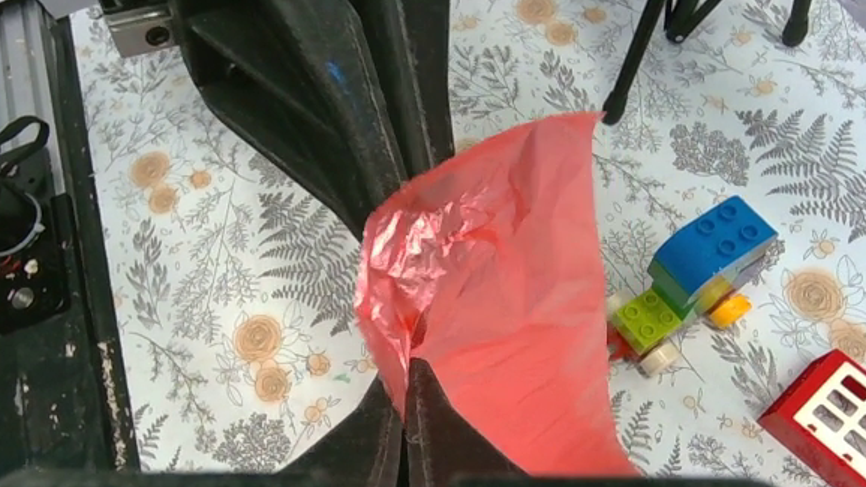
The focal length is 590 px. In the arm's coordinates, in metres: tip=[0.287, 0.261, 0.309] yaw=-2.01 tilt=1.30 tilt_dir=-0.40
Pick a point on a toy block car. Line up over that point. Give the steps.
Toy block car: pixel (691, 283)
Spot straight below the gripper: (407, 372)
Gap right in the picture ≈ 0.138 m
Gap up in the picture ≈ 0.100 m
Picture right, in the arm's axes = (cos(yaw), sin(yaw)) = (cos(-2.01), sin(-2.01)) = (-0.425, -0.905)
Picture up, in the arm's axes = (-sin(yaw), cos(yaw)) = (0.905, -0.425)
Move = gap right × picture right + gap up × picture up = 0.138 × (-0.425, -0.905) + 0.100 × (0.905, -0.425) = (0.032, -0.167) m
Target = tip + move = (0.287, 0.261) + (0.032, -0.167) = (0.319, 0.094) m
Length of the move = √(0.032² + (-0.167)²) = 0.170 m
Lined up before moving (within 0.02 m)? 0.170 ≥ 0.02, so no
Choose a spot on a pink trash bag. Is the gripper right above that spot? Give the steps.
Pink trash bag: pixel (495, 291)
Spot straight below the gripper: (407, 372)
Gap right in the picture ≈ 0.023 m
Gap up in the picture ≈ 0.013 m
Picture right, in the arm's axes = (cos(yaw), sin(yaw)) = (cos(-2.01), sin(-2.01)) = (-0.425, -0.905)
Picture up, in the arm's axes = (-sin(yaw), cos(yaw)) = (0.905, -0.425)
Move = gap right × picture right + gap up × picture up = 0.023 × (-0.425, -0.905) + 0.013 × (0.905, -0.425) = (0.002, -0.026) m
Target = tip + move = (0.287, 0.261) + (0.002, -0.026) = (0.289, 0.235) m
Length of the move = √(0.002² + (-0.026)²) = 0.026 m
Lined up (within 0.02 m)? 0.026 ≥ 0.02, so no
